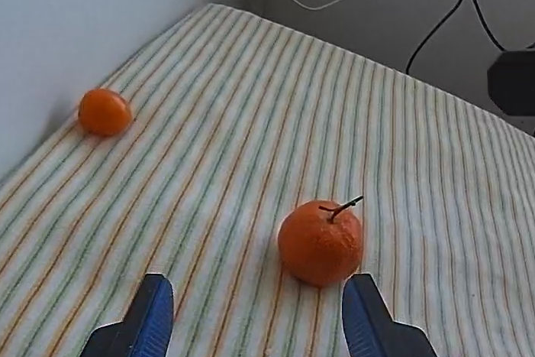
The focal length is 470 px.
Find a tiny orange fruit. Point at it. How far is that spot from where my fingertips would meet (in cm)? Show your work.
Where the fingertips would meet: pixel (256, 288), depth ≈ 13.1 cm
Tiny orange fruit: pixel (104, 114), depth ≈ 23.3 cm
Ahead = object depth - fingertip depth = 23.3 - 13.1 = 10.2 cm
Right of the fingertips ≈ -7.9 cm
Down from the fingertips ≈ -6.1 cm
Straight-line distance = sqrt(ahead^2 + right^2 + down^2) = sqrt(10.2^2 + (-7.9)^2 + (-6.1)^2) = 14.3 cm
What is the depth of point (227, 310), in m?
0.182
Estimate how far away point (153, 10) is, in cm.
30.5
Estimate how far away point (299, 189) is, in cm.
24.9
